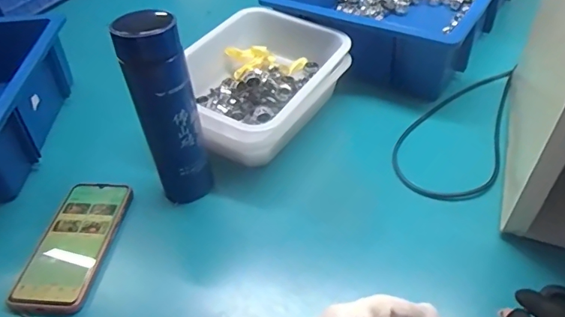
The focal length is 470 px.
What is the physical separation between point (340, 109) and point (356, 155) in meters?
0.077

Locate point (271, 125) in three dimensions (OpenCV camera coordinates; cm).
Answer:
(-1.3, -4.0, 56.5)

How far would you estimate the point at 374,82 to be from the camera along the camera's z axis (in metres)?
0.691

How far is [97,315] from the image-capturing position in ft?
2.471

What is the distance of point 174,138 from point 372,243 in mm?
323

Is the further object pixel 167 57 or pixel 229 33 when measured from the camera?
pixel 229 33

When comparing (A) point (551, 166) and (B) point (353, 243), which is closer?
(A) point (551, 166)

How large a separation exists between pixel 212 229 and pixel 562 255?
0.433 metres

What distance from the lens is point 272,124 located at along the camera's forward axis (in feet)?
1.853

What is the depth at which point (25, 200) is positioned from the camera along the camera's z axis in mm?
656

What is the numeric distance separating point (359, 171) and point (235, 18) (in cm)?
29.8

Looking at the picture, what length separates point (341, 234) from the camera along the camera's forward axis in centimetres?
68.2

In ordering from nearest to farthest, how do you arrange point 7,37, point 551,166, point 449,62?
1. point 551,166
2. point 449,62
3. point 7,37

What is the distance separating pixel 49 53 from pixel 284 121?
40.5 centimetres

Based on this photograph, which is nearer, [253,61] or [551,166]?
[551,166]

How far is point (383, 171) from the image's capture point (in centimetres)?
66.8

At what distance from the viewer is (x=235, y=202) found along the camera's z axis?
24.74 inches

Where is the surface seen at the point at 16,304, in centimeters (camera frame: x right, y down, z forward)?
(-28.1, 15.4, 50.1)

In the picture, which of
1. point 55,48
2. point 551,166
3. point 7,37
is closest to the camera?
point 551,166

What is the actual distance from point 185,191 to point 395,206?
0.947 feet

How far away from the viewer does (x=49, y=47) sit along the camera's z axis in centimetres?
71.7

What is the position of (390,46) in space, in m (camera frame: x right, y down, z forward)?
(0.151, -0.157, 0.652)

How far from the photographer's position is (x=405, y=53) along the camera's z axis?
0.656 m
